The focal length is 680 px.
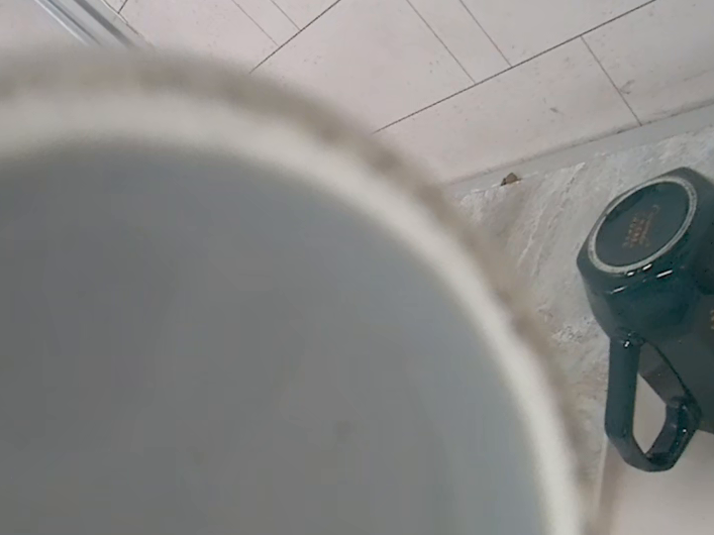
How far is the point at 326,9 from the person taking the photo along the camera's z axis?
0.634 metres

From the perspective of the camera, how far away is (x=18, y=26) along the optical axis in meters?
0.757

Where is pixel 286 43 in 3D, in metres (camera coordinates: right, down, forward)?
(-0.073, -0.188, 0.684)

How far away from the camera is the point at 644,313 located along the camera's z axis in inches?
13.25

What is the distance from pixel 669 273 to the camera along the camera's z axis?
0.327 meters

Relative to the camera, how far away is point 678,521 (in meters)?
0.374

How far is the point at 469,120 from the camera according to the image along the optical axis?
2.155 ft

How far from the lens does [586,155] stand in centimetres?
61.1

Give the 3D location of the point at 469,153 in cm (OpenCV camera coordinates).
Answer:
(9.7, -9.1, 69.2)

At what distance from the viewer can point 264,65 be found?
721 millimetres

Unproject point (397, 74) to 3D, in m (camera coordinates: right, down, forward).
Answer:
(0.028, -0.151, 0.653)

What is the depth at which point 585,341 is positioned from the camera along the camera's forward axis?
0.501 m
